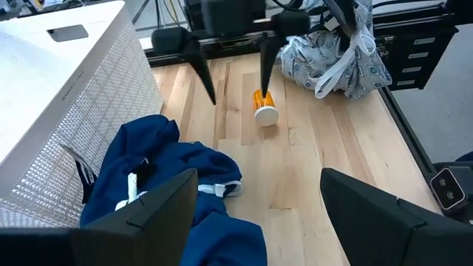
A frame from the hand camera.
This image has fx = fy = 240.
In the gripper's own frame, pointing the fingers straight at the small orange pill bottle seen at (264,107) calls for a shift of 4cm to the right and 5cm down.
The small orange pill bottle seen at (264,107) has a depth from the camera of 44cm.
